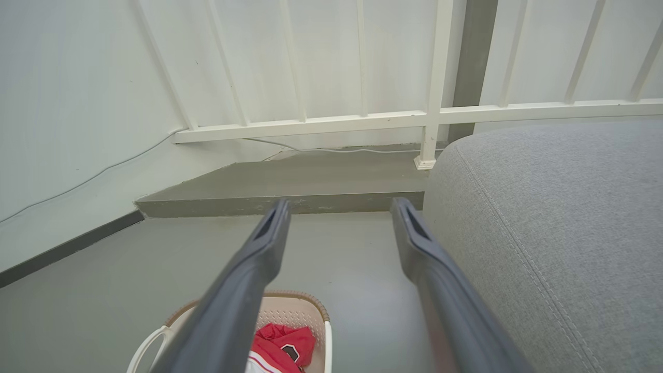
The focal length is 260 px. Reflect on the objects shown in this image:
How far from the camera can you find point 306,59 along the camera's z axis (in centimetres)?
91.1

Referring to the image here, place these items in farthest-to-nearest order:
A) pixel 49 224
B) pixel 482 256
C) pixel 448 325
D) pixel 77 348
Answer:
pixel 49 224
pixel 77 348
pixel 482 256
pixel 448 325

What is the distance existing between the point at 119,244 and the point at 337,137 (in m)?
0.836

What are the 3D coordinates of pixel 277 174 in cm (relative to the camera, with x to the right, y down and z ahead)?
(-19.1, -3.6, 91.4)

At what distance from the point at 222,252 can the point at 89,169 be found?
489 mm

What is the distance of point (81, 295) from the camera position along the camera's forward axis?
2.103ft

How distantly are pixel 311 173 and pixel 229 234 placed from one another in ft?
1.087

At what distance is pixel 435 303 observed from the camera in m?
0.068

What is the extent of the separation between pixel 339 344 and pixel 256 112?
831 millimetres

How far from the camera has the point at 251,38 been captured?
2.877 ft

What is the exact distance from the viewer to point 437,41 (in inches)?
25.24

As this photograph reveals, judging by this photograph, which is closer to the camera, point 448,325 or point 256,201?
point 448,325

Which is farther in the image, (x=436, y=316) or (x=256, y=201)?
(x=256, y=201)

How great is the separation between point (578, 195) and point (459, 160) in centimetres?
16.5

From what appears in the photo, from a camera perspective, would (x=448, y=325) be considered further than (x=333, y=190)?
No

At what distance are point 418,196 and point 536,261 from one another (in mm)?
513

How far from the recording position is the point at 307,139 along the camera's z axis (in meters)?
1.031

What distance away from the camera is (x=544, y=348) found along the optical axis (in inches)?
7.69

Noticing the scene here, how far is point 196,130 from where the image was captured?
842mm

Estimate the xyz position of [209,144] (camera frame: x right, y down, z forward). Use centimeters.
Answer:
(-45.0, -14.9, 94.1)

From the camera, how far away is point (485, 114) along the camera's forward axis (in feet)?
2.376

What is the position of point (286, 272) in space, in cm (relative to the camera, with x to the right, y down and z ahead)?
(-11.0, 22.2, 63.5)

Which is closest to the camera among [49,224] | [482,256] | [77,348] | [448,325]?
[448,325]
